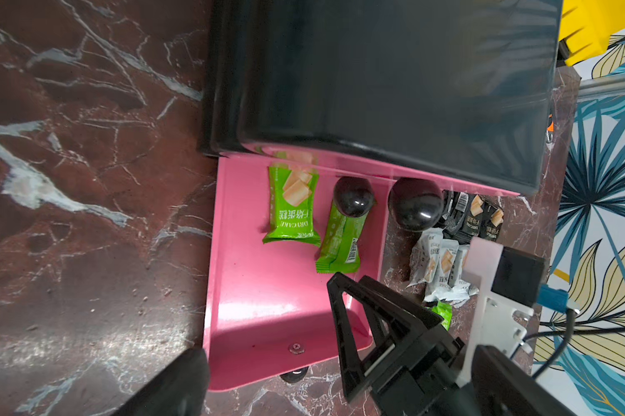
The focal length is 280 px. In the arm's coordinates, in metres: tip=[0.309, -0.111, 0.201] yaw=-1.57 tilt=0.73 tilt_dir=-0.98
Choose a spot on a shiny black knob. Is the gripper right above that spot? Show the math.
Shiny black knob: at (355, 200)
Where the gripper would land: (211, 246)
Error right in the image ≈ 0.074 m
Error up in the image ≈ 0.041 m
Image right, in the arm's axes = (cos(yaw), sin(yaw)) = (cos(-1.57), sin(-1.57)) = (0.001, -1.000)
Image up, in the arm's axes = (-sin(yaw), cos(yaw)) = (1.000, 0.001)
Move = error right × image right + error up × image up = 0.074 × (0.001, -1.000) + 0.041 × (1.000, 0.001) = (0.041, -0.074) m
Goal = tip + move = (0.309, -0.111) + (0.041, -0.074) = (0.350, -0.185) m
Distance to move = √(0.041² + (-0.074)²) = 0.085 m
Lined up (within 0.02 m)? 0.085 ≥ 0.02, so no
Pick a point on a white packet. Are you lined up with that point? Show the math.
White packet: at (438, 288)
Where the gripper would land: (211, 246)
Error right in the image ≈ 0.290 m
Error up in the image ≈ -0.095 m
Image right, in the arm's axes = (cos(yaw), sin(yaw)) = (cos(-1.57), sin(-1.57)) = (0.001, -1.000)
Image up, in the arm's axes = (-sin(yaw), cos(yaw)) = (1.000, 0.001)
Move = error right × image right + error up × image up = 0.290 × (0.001, -1.000) + (-0.095) × (1.000, 0.001) = (-0.095, -0.290) m
Goal = tip + move = (0.309, -0.111) + (-0.095, -0.290) = (0.214, -0.401) m
Distance to move = √((-0.095)² + (-0.290)²) = 0.305 m
Lined up (within 0.02 m)? 0.305 ≥ 0.02, so no
